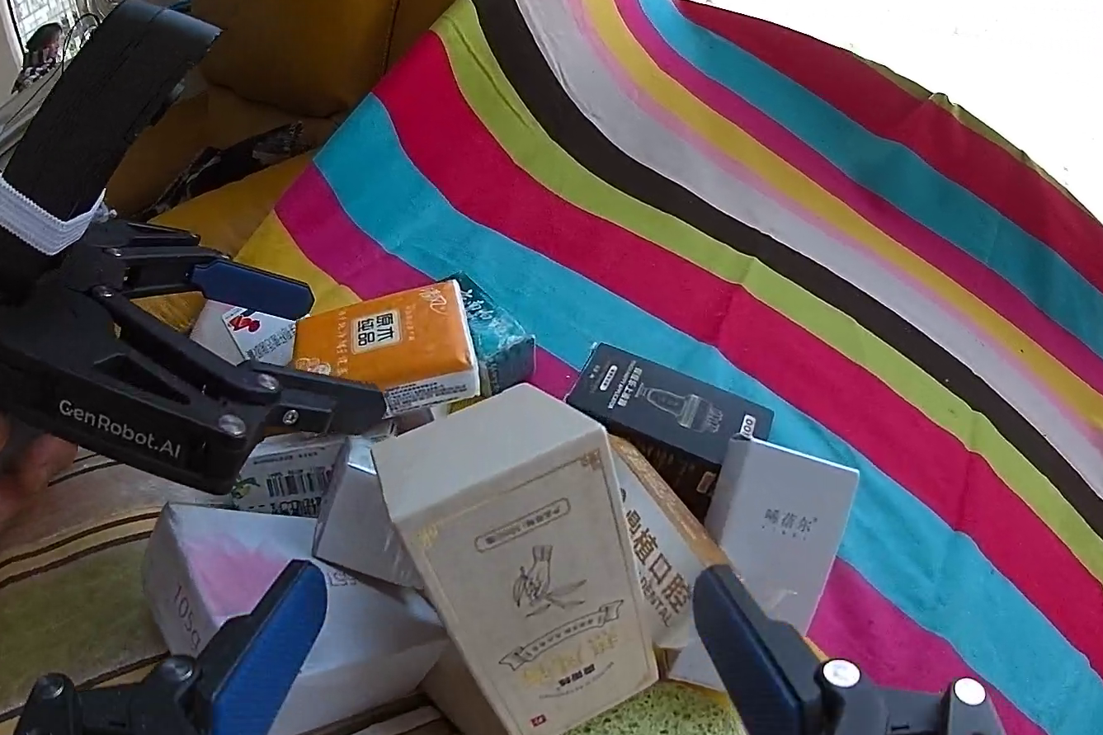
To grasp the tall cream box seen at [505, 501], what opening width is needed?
Approx. 4.9 cm.

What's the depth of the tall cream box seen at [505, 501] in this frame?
Approx. 10.7 cm.

